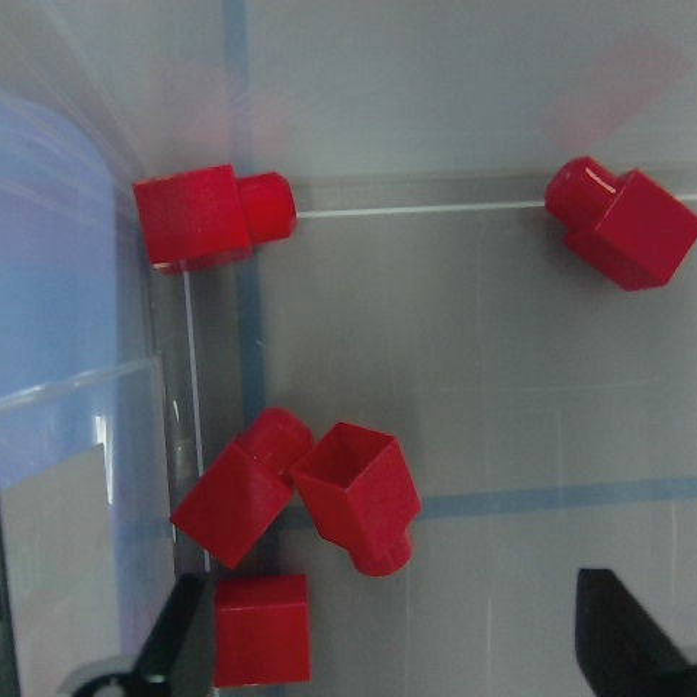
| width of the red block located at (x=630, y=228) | 4.0 cm |
